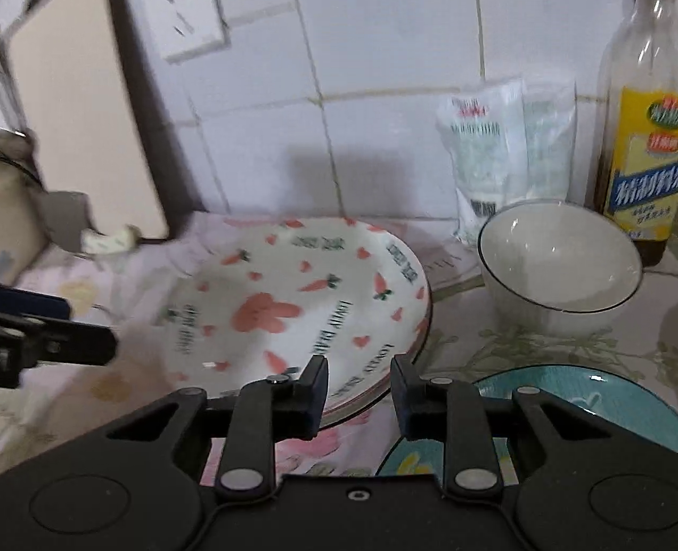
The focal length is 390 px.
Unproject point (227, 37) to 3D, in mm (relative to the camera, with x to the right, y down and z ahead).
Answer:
(-108, -223, 316)

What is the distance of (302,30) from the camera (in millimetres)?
297

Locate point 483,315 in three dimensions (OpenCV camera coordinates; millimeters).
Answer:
(106, 29, 280)

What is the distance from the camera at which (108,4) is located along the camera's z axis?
0.29 m

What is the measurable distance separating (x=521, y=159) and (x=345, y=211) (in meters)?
0.20

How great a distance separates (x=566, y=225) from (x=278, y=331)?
23.3 cm

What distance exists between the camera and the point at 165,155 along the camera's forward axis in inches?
17.11

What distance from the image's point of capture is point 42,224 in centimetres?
53.1

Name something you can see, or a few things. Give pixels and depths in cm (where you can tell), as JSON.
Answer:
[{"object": "white bag", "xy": [508, 152], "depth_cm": 28.1}, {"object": "blue plate", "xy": [550, 386]}, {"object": "white bowl", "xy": [558, 264], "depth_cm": 27.2}]

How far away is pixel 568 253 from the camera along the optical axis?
26.8cm

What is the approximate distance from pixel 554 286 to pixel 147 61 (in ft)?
1.49

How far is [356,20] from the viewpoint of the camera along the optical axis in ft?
0.92

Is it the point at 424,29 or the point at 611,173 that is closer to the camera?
the point at 611,173

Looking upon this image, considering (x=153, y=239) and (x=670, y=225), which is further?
(x=153, y=239)

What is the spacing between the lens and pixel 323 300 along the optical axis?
30.3cm

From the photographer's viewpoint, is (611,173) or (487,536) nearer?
(487,536)

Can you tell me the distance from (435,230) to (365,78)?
154 mm

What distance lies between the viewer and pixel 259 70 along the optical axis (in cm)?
33.5
